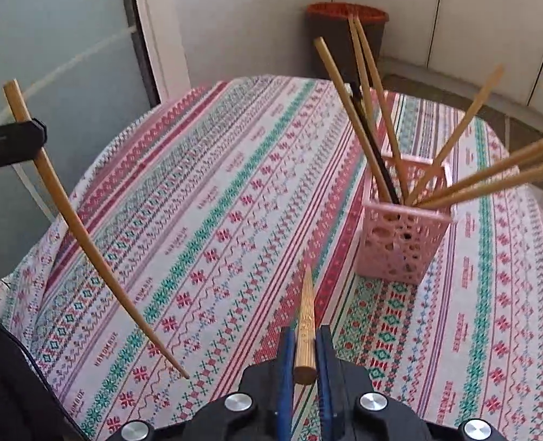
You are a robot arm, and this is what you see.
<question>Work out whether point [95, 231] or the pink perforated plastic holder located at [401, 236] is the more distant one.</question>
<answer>point [95, 231]</answer>
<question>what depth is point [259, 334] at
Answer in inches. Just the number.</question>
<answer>11.3</answer>
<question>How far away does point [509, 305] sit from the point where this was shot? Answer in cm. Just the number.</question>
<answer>27.4</answer>
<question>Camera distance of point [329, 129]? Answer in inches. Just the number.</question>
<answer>19.1</answer>
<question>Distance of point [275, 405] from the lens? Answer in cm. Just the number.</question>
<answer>7.4</answer>
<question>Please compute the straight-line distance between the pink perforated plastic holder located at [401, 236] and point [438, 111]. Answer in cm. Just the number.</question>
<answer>35.3</answer>
